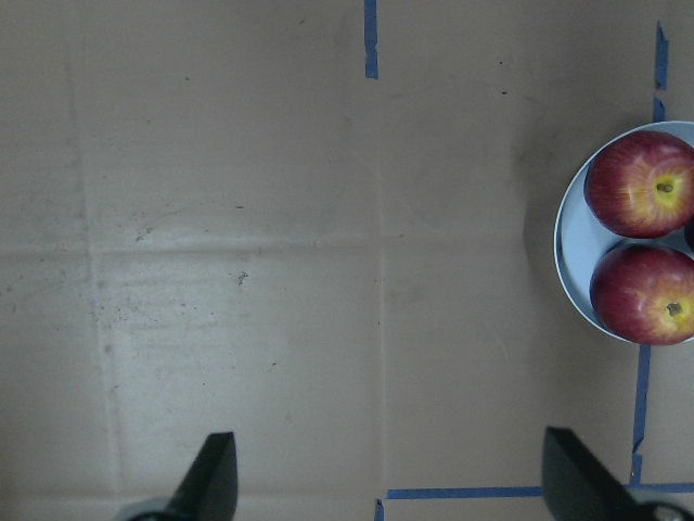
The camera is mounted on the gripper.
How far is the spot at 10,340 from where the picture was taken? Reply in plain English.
The z-distance from the camera to the spot at 10,340 is 17.5 inches.
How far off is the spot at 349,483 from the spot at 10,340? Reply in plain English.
The distance separating the spot at 10,340 and the spot at 349,483 is roughly 13.0 inches.
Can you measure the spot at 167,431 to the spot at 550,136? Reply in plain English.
The distance of the spot at 167,431 from the spot at 550,136 is about 16.5 inches.
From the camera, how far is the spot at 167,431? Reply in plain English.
The range from the camera to the spot at 167,431 is 17.9 inches.
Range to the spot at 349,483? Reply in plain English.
The spot at 349,483 appears at a camera distance of 18.1 inches.
